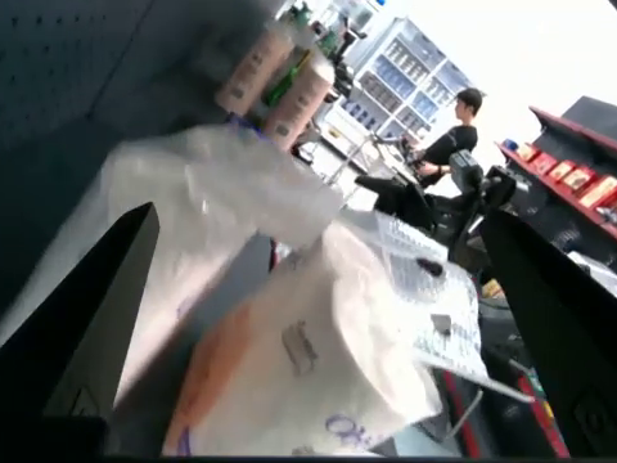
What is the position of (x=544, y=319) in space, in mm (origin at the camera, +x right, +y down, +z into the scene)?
(53, 20, 97)

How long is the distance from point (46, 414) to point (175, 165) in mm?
117

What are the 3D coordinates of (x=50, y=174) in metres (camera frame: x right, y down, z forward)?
(-0.242, -0.054, 0.385)

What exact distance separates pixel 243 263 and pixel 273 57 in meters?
0.516

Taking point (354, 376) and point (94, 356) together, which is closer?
point (94, 356)

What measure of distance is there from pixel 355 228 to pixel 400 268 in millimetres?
48

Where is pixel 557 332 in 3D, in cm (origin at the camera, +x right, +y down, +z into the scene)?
(5.3, 2.2, 9.2)

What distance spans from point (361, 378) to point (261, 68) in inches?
30.42

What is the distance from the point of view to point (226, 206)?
0.171 m

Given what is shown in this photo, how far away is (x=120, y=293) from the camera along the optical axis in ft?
0.301

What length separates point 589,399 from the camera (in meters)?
0.082

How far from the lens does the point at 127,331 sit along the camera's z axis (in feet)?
0.317

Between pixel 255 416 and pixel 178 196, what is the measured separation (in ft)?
0.429

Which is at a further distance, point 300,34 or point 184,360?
point 300,34

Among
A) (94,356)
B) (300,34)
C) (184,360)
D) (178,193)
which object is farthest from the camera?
(300,34)

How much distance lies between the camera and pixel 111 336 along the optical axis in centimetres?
8.7

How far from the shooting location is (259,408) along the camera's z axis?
22.3 centimetres

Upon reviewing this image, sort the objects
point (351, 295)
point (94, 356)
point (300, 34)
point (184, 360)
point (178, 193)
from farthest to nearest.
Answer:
point (300, 34) → point (184, 360) → point (351, 295) → point (178, 193) → point (94, 356)

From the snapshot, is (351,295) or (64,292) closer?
(64,292)

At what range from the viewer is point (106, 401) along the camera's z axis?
0.279 feet

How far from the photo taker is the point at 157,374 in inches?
11.91

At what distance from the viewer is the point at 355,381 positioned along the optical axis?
19.6cm

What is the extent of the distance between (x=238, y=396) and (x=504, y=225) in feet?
0.591
